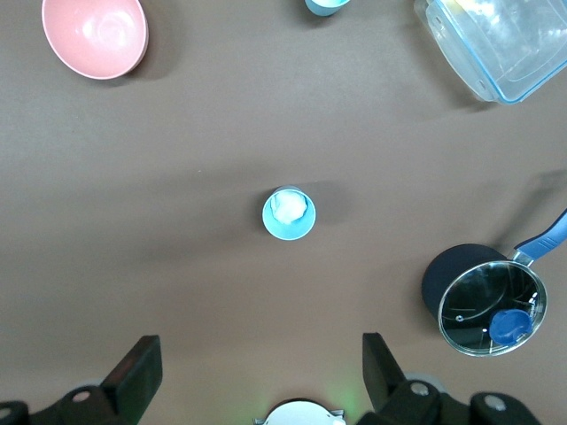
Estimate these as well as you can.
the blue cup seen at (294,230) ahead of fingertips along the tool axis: 0.382 m
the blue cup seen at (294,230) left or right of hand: right
